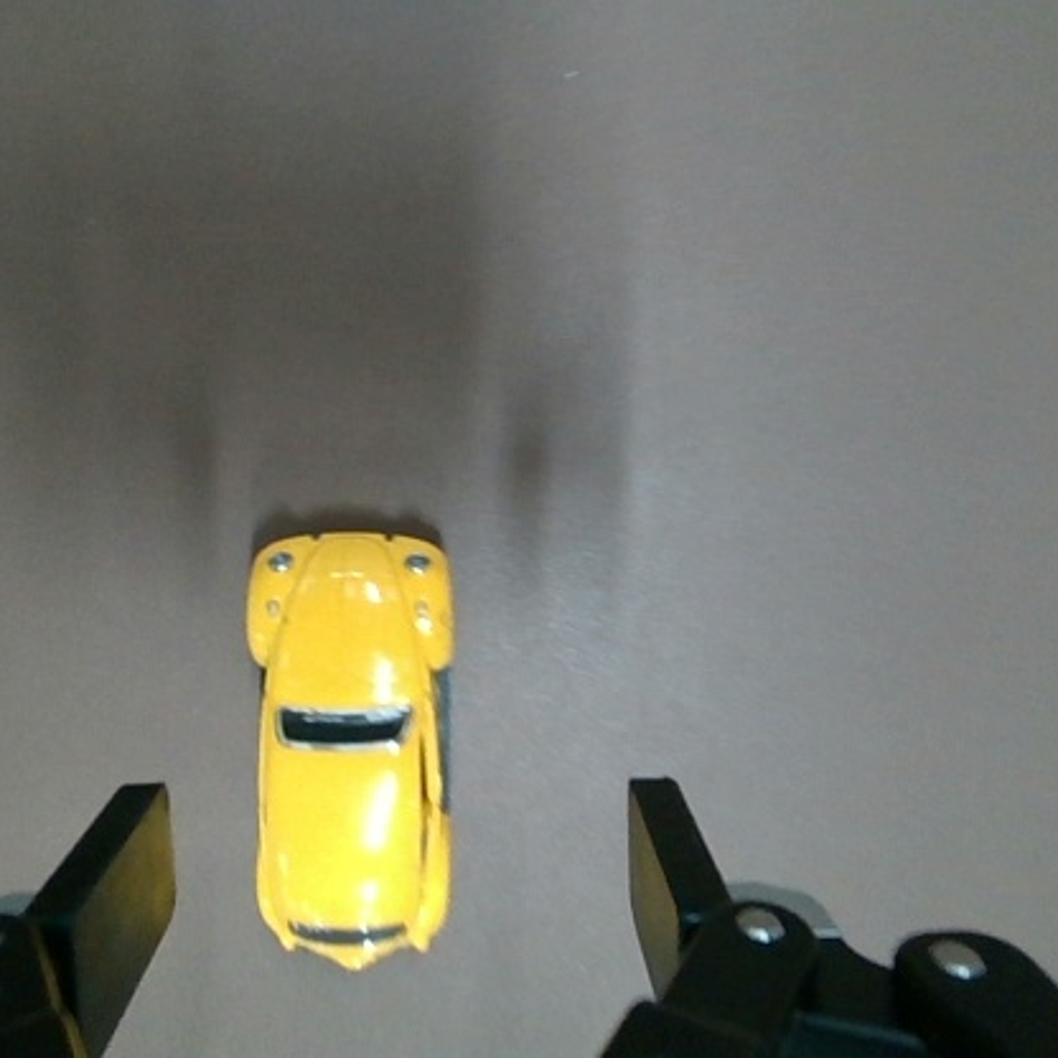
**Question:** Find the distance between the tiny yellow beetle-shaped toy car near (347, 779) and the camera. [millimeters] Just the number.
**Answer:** 197

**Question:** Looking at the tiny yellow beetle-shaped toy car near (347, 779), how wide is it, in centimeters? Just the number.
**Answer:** 4

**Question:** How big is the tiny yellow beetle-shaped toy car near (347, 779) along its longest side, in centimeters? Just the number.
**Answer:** 9

